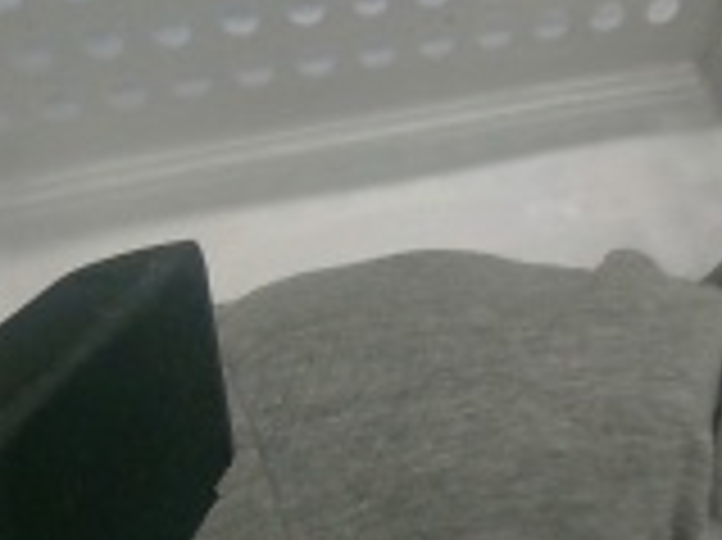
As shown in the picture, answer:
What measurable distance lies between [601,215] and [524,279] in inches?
2.79

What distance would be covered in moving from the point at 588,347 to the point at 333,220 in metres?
0.10

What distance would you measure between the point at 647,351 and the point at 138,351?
103 mm

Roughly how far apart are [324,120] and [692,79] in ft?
0.32

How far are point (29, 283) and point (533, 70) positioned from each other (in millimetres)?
132

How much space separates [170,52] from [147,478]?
0.17 meters

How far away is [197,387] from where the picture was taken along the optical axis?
100mm

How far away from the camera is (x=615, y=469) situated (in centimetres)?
15.5

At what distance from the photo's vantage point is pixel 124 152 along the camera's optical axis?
25.8 centimetres

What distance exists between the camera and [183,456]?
96mm

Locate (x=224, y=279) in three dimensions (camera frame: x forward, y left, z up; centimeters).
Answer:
(24.8, 3.1, -0.3)

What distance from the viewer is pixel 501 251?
243 millimetres

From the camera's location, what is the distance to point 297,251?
0.25 metres

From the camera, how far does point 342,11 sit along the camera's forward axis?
236 mm

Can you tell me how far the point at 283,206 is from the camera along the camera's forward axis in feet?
0.84

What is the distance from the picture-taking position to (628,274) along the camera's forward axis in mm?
178

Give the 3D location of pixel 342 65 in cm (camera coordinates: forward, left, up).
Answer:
(24.8, 0.3, 4.8)

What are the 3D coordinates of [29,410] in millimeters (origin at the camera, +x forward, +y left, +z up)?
(74, 22, -10)
